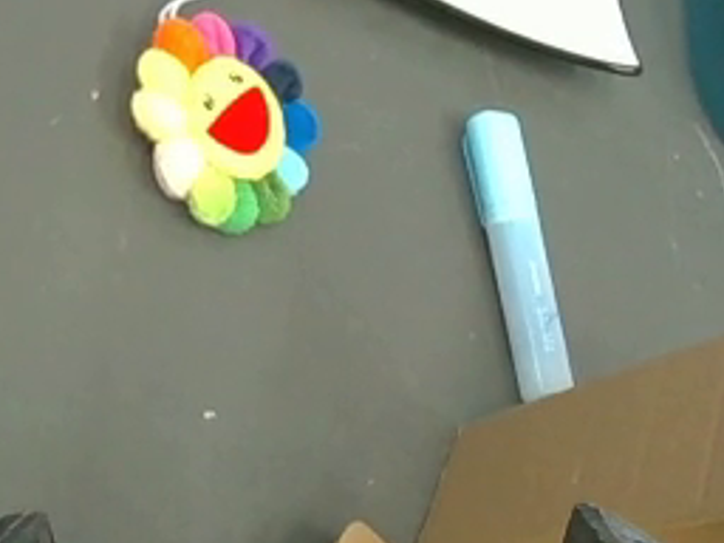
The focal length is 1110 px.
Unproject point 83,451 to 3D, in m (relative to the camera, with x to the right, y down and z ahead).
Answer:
(-0.078, 0.050, 0.304)

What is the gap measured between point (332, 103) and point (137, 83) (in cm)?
8.1

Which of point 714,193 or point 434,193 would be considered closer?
point 434,193

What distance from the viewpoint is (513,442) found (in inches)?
14.35

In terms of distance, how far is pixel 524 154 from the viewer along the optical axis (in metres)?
0.447

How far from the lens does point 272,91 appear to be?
0.375 metres

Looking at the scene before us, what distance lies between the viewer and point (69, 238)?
0.326 metres

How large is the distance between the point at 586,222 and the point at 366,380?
0.511 feet

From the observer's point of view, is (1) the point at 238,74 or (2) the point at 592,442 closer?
(2) the point at 592,442

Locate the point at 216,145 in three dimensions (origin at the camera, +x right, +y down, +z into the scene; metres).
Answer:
(-0.046, -0.039, 0.349)

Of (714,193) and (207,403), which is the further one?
(714,193)

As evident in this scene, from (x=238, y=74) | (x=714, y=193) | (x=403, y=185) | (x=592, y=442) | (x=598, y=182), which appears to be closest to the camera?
(x=592, y=442)

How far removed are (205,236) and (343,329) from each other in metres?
0.059

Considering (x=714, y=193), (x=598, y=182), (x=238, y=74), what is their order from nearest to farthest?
(x=238, y=74), (x=598, y=182), (x=714, y=193)

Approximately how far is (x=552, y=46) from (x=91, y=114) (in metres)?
0.216

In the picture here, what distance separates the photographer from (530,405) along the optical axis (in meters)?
0.371

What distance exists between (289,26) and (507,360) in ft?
0.487

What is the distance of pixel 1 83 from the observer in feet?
1.083

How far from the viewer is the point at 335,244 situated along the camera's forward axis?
1.284ft

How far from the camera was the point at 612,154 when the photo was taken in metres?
0.516

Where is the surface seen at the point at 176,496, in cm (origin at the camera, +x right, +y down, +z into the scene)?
(-5.4, 6.6, 31.7)

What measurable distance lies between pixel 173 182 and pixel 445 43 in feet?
0.552

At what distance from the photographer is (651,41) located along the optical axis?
570mm
